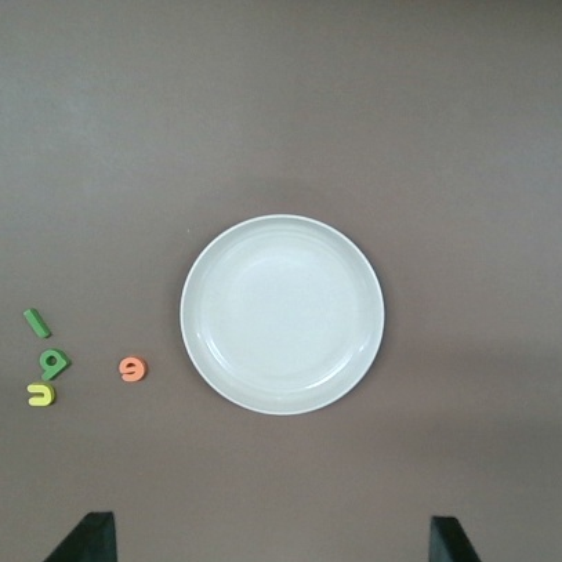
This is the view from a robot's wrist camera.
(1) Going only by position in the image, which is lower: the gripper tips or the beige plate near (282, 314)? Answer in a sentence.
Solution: The gripper tips are lower in the image.
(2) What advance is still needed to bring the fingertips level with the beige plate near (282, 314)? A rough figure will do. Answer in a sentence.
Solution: I'd say 0.38 meters.
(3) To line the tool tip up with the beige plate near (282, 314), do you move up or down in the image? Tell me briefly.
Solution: Should be up.
